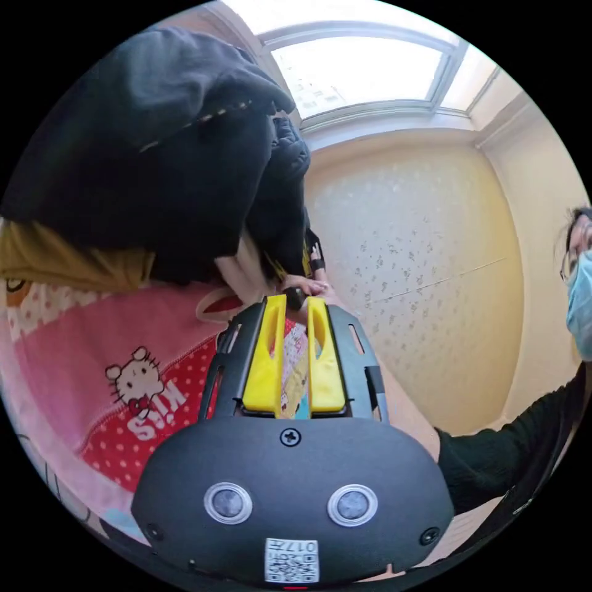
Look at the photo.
**What's the camera's distance to the point at <385, 288>, in m?**
1.61 m

**Where along the depth axis is the point at <345, 274>, counting from the camera, in m?**
1.68 m

**What's farther from the viewpoint: the point at <451, 332> or the point at <302, 413>?**
The point at <451, 332>

**Camera distance of the point at <372, 278>, in m?**
1.63 m

**If I'm looking through this camera, how far away is the point at <314, 203>, in m?**
1.58 m

**Report the depth value at the point at <406, 260>. [m]**
1.50 m

**need distance the point at <372, 278> to the point at <385, 288>
[m]**
0.17 m

